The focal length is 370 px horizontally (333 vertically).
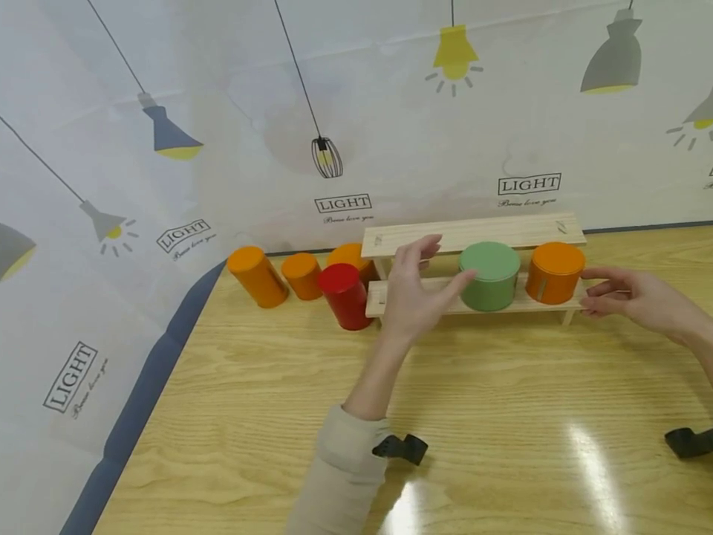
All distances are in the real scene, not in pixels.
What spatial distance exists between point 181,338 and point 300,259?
249 mm

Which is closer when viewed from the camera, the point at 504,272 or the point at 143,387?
the point at 504,272

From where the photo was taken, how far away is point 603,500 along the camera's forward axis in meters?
0.356

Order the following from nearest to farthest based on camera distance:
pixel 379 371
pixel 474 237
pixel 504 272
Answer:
pixel 379 371, pixel 504 272, pixel 474 237

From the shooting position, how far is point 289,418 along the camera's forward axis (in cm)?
49.9

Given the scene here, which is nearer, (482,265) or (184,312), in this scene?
(482,265)

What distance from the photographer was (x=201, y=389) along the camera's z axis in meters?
0.560

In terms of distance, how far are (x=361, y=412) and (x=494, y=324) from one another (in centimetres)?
24.8

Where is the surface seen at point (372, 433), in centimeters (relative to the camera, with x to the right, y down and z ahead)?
(1.5, 17.8, 36.0)

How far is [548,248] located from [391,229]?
0.219 m

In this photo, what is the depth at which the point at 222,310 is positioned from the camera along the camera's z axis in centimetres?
66.8

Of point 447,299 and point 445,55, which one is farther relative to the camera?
point 445,55

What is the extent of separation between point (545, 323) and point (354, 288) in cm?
27.2

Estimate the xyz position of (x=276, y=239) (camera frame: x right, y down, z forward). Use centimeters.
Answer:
(-14.6, -5.7, 70.1)

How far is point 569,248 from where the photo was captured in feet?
1.433

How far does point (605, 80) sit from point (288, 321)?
575 mm

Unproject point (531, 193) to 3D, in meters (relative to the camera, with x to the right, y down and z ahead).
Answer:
(0.271, -0.128, 0.562)

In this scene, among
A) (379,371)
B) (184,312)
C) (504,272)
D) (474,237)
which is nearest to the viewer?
(379,371)

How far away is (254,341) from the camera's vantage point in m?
0.603

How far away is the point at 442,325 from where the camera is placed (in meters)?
0.544

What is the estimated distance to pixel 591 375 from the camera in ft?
1.450

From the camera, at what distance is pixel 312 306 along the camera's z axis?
0.630m

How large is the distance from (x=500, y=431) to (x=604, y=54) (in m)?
0.504
